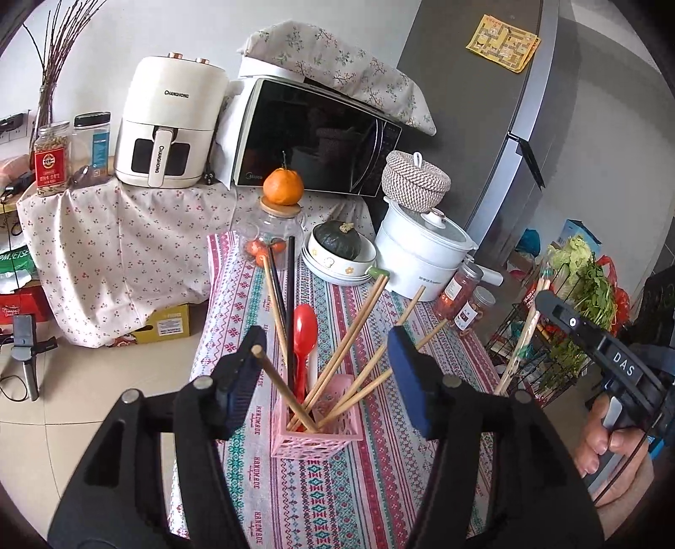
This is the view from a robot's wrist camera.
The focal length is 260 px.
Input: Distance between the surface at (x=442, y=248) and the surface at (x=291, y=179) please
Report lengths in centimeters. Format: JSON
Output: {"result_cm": 33.5}
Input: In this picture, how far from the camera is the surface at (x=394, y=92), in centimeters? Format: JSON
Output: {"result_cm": 55.2}
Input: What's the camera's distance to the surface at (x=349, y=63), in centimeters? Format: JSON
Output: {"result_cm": 44.5}
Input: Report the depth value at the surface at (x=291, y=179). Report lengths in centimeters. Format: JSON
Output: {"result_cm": 46.6}
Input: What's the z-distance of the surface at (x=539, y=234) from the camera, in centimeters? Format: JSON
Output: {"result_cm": 207.0}
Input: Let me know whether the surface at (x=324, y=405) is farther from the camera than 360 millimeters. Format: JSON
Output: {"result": false}
